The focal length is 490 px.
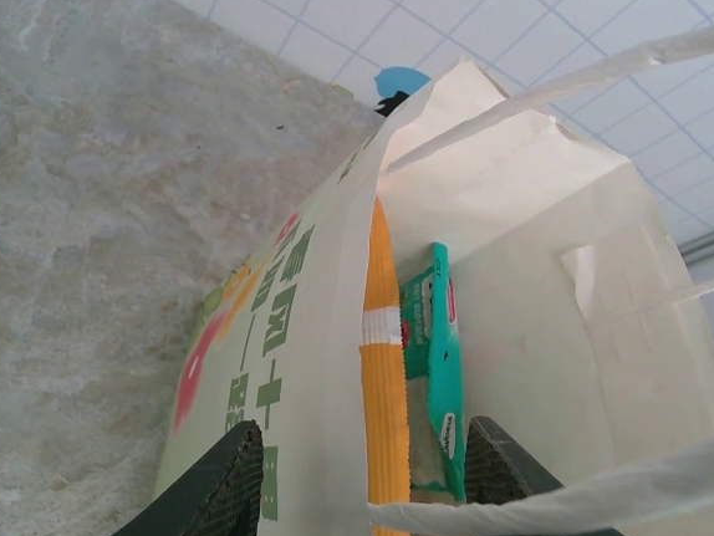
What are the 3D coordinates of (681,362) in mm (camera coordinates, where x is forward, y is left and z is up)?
(189, -128, -37)

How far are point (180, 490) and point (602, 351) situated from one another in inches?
7.93

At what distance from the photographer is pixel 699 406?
180 mm

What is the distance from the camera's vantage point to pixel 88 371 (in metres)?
0.300

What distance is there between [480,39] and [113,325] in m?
0.459

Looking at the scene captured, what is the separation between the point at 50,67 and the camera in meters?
0.367

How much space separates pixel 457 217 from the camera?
0.814 ft

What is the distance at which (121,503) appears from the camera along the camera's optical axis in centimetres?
28.2

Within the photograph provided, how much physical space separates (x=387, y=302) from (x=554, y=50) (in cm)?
48.3

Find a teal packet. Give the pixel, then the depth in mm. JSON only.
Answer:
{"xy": [440, 373], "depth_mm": 257}

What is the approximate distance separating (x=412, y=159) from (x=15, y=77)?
325 millimetres

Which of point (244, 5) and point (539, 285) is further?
point (244, 5)

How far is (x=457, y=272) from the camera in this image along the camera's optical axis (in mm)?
284

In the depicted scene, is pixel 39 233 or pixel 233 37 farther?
pixel 233 37

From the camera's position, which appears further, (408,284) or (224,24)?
(224,24)

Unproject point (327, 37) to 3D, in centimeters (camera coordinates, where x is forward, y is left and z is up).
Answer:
(52.9, 3.2, 24.8)

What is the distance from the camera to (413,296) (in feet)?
0.960

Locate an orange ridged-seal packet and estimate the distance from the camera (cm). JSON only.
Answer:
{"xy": [384, 399], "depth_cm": 15.8}

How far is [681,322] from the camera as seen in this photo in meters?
0.194
